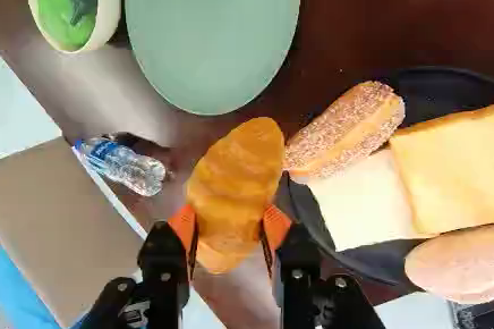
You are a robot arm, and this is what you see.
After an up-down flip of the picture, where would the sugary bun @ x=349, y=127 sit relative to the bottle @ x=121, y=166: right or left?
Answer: Right
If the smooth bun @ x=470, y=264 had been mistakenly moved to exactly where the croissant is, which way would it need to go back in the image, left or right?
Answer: Right
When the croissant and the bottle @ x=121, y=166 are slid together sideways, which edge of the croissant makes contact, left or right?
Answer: Left
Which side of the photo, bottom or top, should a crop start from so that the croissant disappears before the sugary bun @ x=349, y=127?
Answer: Bottom
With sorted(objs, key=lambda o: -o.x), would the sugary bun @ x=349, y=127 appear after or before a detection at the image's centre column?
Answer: Before
